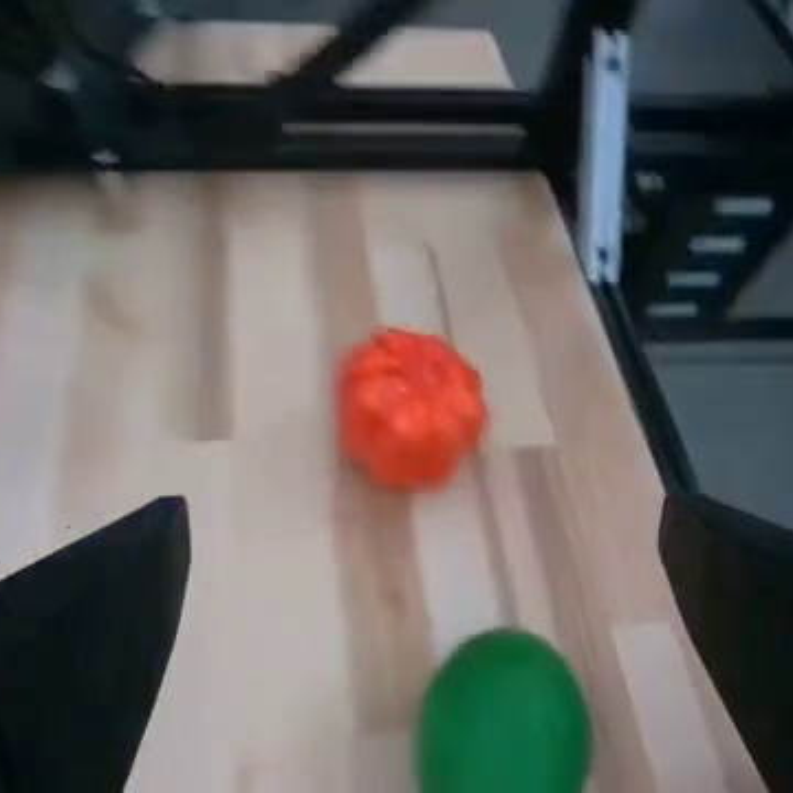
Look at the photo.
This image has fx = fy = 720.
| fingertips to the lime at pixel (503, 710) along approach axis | 11.1 cm. |
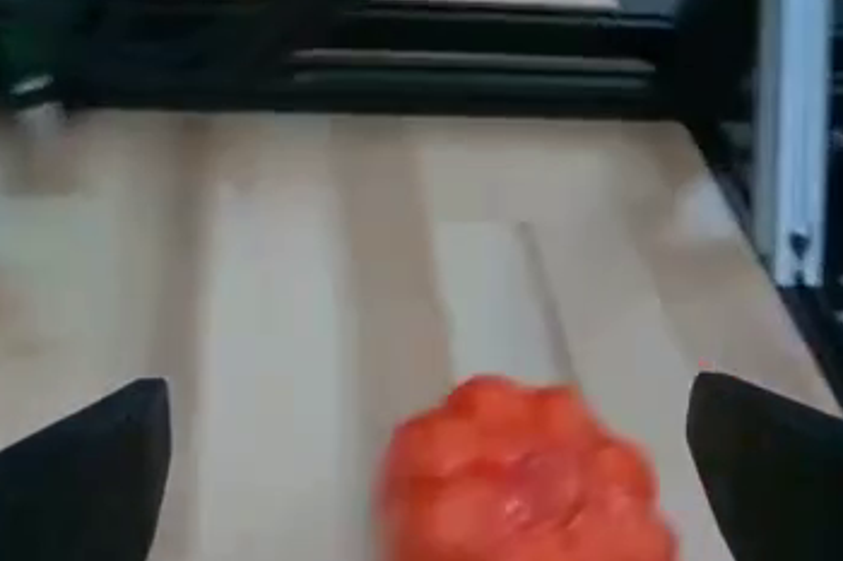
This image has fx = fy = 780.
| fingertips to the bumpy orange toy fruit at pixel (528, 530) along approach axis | 5.4 cm. |
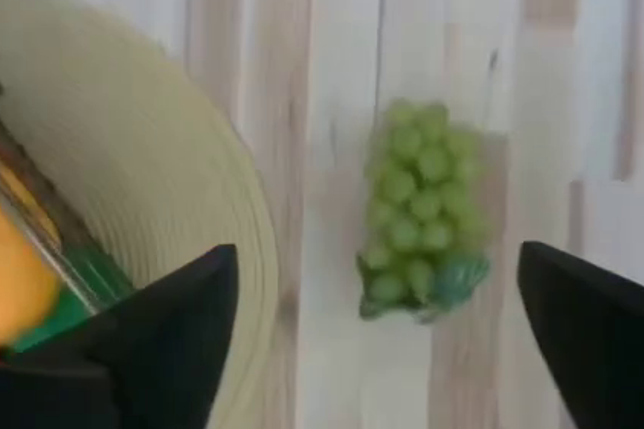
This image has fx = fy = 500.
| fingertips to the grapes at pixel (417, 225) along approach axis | 18.7 cm. |
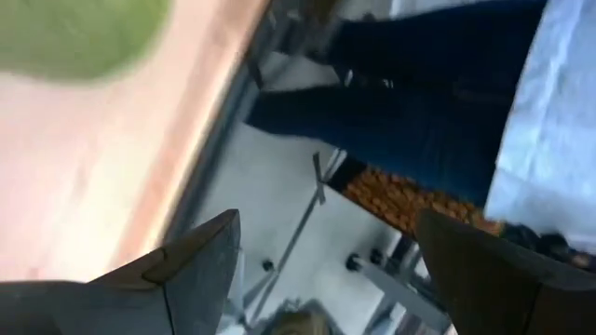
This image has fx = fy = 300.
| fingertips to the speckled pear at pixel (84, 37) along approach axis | 4.2 cm. |
